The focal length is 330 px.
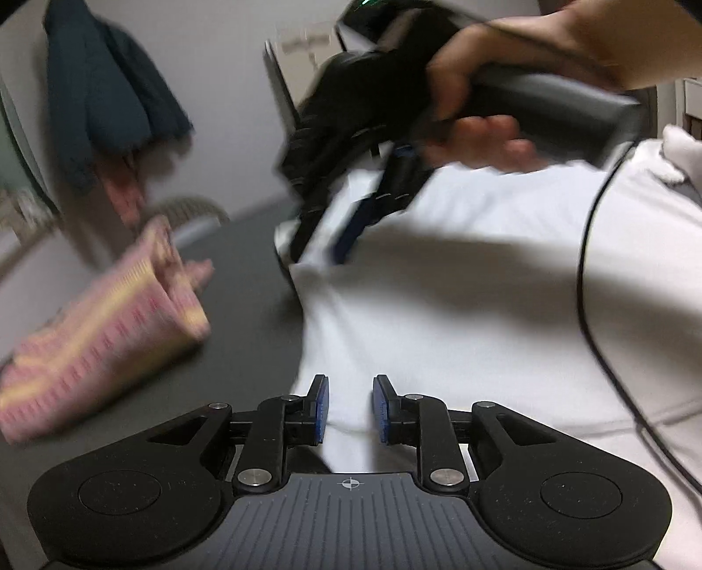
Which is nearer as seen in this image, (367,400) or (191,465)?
(191,465)

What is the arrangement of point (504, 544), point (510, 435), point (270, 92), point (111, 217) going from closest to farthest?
1. point (504, 544)
2. point (510, 435)
3. point (111, 217)
4. point (270, 92)

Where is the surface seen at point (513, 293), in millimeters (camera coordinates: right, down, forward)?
(112, -7, 207)

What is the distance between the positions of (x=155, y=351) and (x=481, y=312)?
23.3 cm

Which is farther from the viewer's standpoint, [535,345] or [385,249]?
[385,249]

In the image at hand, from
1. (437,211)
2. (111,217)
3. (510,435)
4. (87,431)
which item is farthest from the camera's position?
(111,217)

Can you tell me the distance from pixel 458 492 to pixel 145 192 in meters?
1.567

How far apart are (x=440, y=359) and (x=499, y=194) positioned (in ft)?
0.782

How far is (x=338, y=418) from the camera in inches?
6.65

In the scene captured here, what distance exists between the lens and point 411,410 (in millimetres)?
100

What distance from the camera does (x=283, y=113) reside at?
4.230 ft

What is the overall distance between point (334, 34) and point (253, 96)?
493 mm

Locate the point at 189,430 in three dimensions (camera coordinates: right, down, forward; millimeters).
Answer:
(-45, 35, 79)

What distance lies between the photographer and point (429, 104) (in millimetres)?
155

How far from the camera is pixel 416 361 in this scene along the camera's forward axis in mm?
187

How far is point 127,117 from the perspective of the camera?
0.800 m

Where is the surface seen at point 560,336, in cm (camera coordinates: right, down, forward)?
(12.4, 2.0, 16.6)

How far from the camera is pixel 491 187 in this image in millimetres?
343

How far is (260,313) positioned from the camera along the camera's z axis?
0.906ft

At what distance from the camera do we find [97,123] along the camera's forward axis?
2.264ft

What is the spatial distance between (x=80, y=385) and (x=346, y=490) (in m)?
0.259

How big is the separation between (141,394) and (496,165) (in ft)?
1.000

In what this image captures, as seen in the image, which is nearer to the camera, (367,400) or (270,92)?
(367,400)
